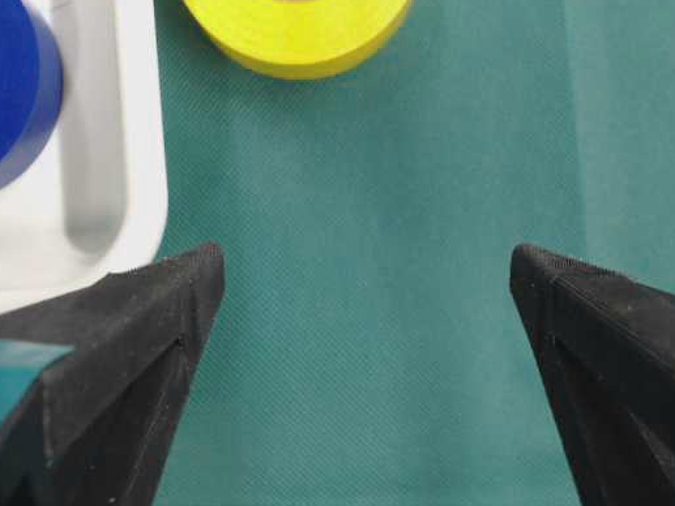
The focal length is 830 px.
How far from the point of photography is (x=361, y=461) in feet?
0.810

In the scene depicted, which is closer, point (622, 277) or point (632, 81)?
point (622, 277)

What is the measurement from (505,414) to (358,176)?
0.083m

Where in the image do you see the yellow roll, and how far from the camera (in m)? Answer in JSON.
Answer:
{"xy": [293, 0], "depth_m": 0.236}

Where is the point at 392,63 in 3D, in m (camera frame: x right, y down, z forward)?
(0.017, -0.058, 0.254)

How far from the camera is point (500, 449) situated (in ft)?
0.807

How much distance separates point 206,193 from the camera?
0.253 m

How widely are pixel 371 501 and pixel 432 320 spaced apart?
56 millimetres

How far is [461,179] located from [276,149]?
5.7 centimetres

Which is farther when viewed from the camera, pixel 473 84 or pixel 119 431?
pixel 473 84

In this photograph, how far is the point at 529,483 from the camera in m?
0.245

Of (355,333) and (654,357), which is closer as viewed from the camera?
(654,357)

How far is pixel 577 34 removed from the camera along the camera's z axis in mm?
253

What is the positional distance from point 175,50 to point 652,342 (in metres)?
0.190

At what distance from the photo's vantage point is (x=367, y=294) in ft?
0.819

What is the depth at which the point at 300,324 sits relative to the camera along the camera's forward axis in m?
0.250

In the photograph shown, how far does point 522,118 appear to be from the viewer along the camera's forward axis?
0.825ft

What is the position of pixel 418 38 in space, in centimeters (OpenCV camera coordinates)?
(2.5, -6.6, 25.4)
